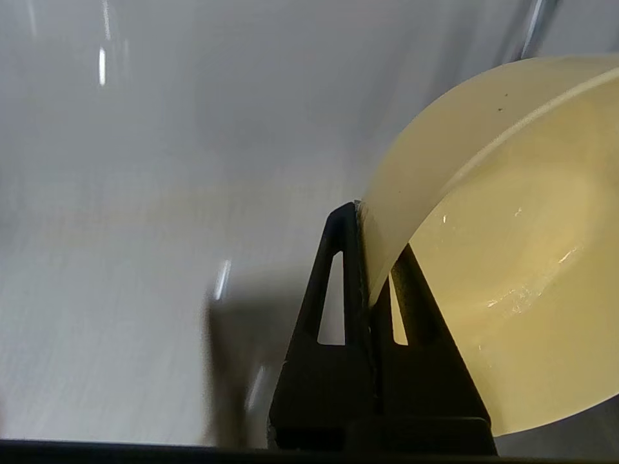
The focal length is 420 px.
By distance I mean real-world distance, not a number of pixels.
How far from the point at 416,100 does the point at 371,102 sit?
0.05m

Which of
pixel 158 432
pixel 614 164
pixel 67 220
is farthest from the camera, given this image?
pixel 67 220

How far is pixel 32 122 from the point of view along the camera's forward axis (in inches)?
16.02

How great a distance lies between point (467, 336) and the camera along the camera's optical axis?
0.17 meters

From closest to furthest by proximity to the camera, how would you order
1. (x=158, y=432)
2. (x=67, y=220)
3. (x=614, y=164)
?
(x=614, y=164)
(x=158, y=432)
(x=67, y=220)

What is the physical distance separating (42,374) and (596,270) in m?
0.39

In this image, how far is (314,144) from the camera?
47.2 cm

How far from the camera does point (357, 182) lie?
0.50m

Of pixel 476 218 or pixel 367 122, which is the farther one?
pixel 367 122

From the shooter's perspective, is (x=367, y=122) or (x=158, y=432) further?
(x=367, y=122)

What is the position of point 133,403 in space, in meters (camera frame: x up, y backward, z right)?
(-0.135, -0.330, -0.138)

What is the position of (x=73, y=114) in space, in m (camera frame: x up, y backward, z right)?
(0.113, -0.408, -0.225)

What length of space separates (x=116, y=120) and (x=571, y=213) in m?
0.40

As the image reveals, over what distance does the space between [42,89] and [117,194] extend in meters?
0.12

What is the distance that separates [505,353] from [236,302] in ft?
0.90

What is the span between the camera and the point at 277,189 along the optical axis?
476mm

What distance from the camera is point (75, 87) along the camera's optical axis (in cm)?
38.8

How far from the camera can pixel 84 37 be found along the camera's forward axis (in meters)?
0.36

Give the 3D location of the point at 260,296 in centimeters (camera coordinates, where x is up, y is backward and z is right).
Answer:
(-6.3, -41.1, -4.6)

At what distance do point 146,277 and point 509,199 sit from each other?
0.34 m

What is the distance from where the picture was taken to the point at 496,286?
17.3 centimetres

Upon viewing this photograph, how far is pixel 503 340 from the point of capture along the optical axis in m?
0.17
